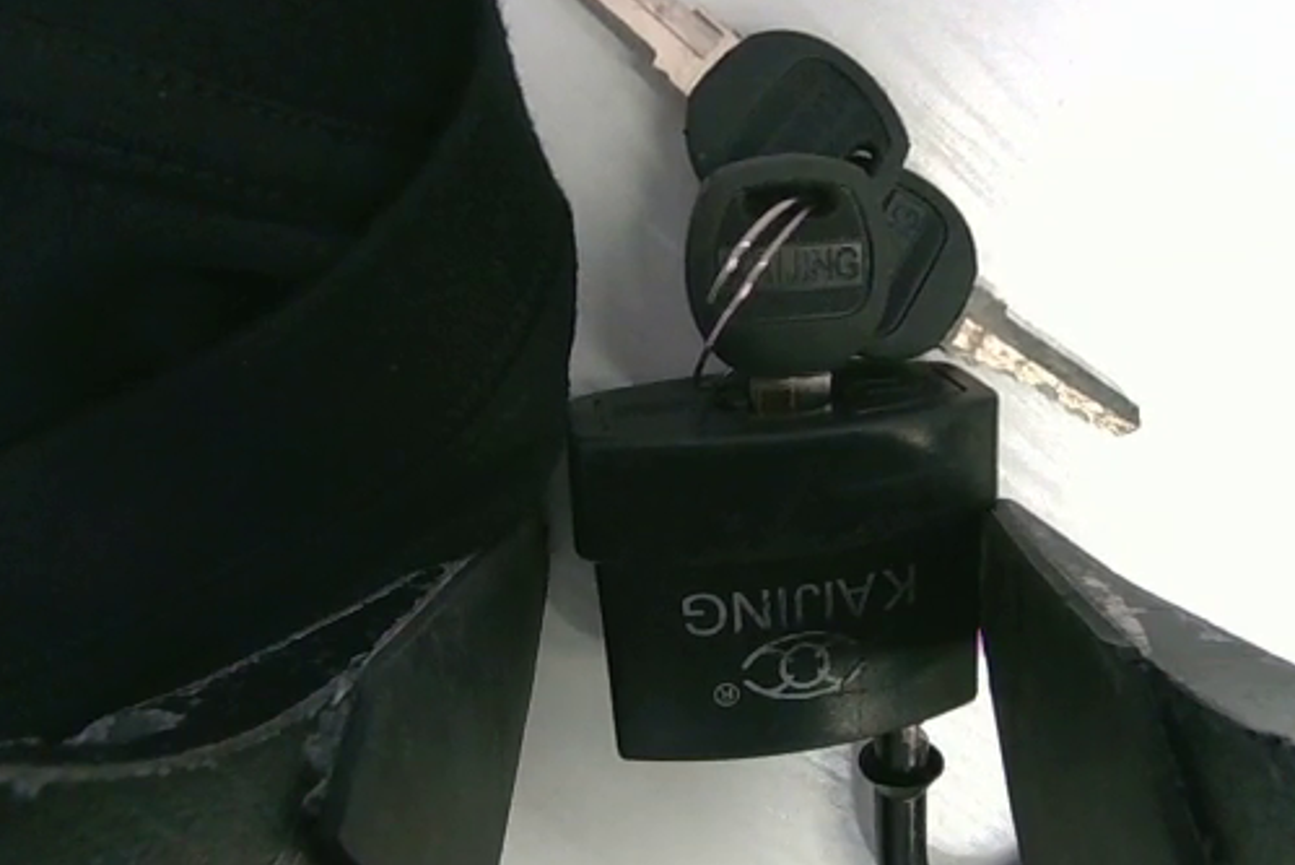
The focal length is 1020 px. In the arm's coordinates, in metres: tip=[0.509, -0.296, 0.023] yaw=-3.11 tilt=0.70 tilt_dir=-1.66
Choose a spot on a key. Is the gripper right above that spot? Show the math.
Key: pixel (790, 258)
Where the gripper would land: (758, 516)
Gap right in the picture: about 0.002 m
Gap up in the picture: about 0.038 m
Picture right, in the arm's axes = (cos(yaw), sin(yaw)) = (cos(-3.11), sin(-3.11)) = (-1.000, -0.032)
Picture up, in the arm's axes = (-sin(yaw), cos(yaw)) = (0.032, -1.000)
Move = gap right * picture right + gap up * picture up = 0.002 * (-1.000, -0.032) + 0.038 * (0.032, -1.000) = (-0.001, -0.038) m
Goal = tip + move = (0.509, -0.296) + (-0.001, -0.038) = (0.508, -0.334) m
Distance to move = sqrt((-0.001)^2 + (-0.038)^2) = 0.038 m
Lined up (within 0.02 m)? 0.038 >= 0.02, so no
